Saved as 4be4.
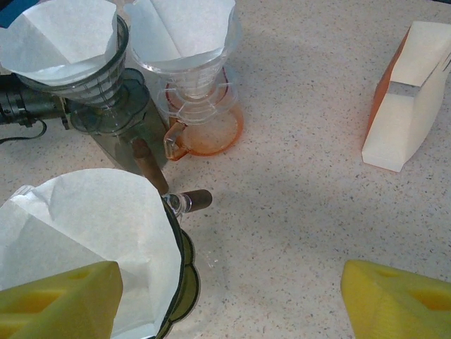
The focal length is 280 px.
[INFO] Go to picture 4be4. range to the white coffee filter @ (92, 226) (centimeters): 17
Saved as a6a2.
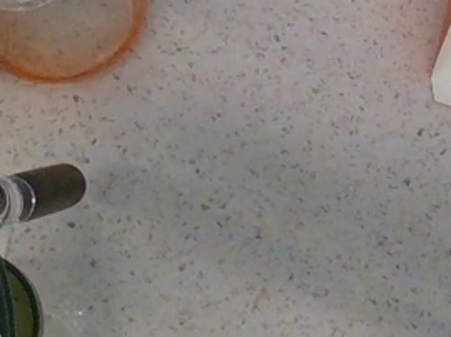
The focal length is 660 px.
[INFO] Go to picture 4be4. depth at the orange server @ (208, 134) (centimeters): 40
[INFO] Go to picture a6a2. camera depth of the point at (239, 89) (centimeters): 38
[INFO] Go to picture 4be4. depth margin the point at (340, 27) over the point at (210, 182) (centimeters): 10
